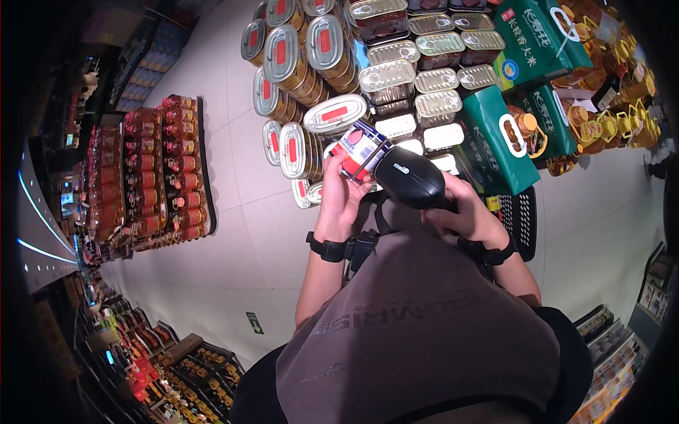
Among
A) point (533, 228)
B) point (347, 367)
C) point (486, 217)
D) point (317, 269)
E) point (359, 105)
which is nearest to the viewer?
point (347, 367)

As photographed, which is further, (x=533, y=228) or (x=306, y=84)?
(x=533, y=228)

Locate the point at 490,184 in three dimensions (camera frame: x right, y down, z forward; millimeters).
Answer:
(375, -66, 492)

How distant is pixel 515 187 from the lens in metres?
0.373

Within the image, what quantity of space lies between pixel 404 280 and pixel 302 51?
42.3 cm

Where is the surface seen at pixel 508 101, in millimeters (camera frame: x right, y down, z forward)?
(509, -347, 495)

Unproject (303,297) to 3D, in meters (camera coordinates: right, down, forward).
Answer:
(-0.083, 0.156, 0.359)

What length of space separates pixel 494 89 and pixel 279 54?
0.451 meters

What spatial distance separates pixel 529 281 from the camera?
0.266 meters

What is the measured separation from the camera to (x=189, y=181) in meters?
1.541

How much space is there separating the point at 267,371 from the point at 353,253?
0.232 meters

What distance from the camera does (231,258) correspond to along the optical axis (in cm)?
184.2

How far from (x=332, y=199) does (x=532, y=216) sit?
40.43 inches

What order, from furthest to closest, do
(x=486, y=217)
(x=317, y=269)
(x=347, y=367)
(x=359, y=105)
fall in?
(x=359, y=105) > (x=317, y=269) > (x=486, y=217) > (x=347, y=367)

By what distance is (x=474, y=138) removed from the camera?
443mm

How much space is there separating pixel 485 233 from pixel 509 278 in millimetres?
110

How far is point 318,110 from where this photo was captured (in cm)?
44.9

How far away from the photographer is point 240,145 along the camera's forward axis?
1.690 metres

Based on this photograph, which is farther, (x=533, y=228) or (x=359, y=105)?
(x=533, y=228)

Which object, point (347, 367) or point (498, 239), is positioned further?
point (498, 239)

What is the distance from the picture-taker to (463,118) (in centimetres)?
43.9

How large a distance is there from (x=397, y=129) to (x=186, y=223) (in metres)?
1.894

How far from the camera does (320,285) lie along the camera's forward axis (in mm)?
353
